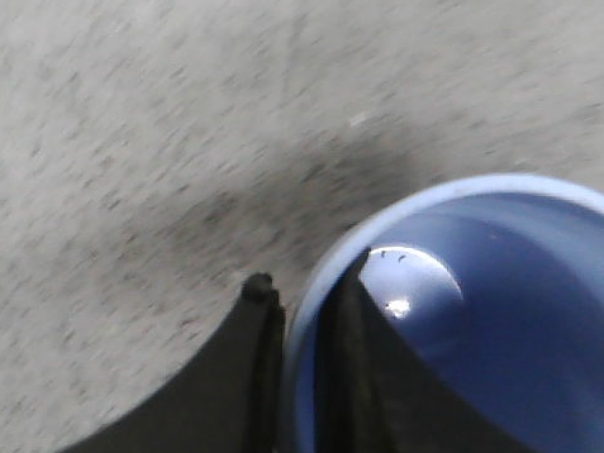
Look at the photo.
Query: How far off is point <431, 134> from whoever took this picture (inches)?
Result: 9.3
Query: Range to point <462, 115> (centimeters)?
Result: 23.7
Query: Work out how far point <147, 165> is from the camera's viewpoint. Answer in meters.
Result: 0.235
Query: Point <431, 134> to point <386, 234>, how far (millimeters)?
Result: 65
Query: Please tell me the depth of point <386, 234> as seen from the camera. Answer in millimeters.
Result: 189
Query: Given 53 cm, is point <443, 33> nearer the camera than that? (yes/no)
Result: Yes.
